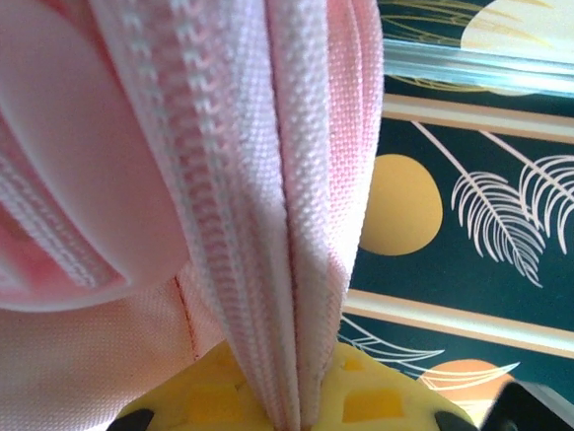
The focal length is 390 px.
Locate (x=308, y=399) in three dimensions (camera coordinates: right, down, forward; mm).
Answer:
(4, 31, 64)

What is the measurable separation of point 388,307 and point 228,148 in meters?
0.664

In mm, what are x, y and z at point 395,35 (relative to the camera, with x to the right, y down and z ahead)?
(179, -298, 653)

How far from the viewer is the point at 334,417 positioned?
0.062 m

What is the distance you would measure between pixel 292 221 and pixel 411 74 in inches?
27.83

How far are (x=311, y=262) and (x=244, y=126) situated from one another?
0.028 m

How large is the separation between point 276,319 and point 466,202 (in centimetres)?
68.3

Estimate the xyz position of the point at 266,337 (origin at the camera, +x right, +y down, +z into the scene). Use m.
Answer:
(-0.004, 0.022, 0.070)

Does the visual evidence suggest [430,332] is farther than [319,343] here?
Yes

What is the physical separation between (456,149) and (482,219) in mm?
129

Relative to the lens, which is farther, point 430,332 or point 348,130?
point 430,332

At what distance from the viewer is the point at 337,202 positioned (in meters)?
0.081

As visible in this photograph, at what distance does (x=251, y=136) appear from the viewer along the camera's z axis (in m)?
0.063

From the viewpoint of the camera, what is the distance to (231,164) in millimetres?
63

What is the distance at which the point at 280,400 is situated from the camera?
0.066 metres

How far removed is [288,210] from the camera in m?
0.071

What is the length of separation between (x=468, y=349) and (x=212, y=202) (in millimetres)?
711

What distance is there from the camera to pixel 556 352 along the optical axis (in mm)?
643

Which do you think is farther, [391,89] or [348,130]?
[391,89]

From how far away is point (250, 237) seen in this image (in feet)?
0.220

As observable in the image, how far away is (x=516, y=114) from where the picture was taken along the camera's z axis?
680 mm
